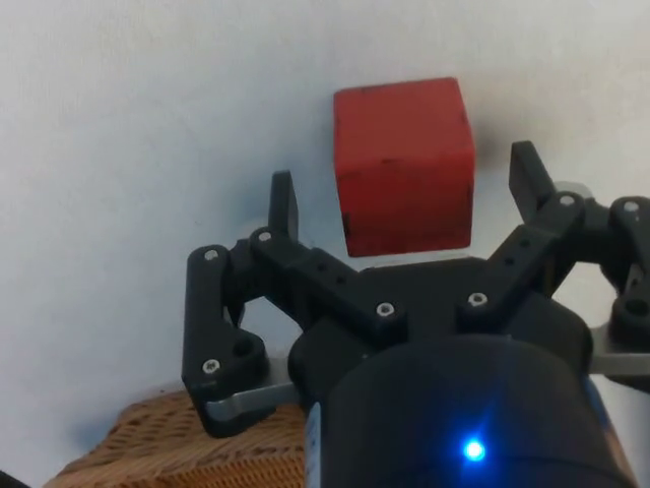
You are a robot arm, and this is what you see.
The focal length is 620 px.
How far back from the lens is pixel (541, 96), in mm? approximately 252mm
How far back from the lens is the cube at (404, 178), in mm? approximately 208mm
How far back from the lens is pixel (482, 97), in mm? approximately 252mm
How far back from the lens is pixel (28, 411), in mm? approximately 425mm
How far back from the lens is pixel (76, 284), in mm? approximately 333mm
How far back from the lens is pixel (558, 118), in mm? approximately 259mm
